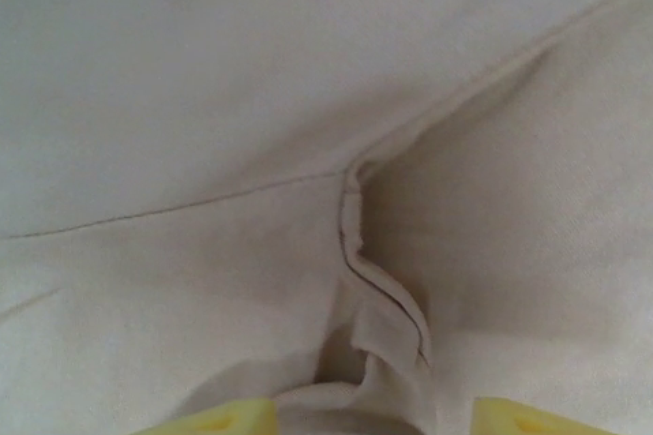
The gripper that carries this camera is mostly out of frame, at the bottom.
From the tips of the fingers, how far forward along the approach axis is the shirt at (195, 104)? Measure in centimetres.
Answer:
4.2 cm
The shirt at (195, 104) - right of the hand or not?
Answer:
no
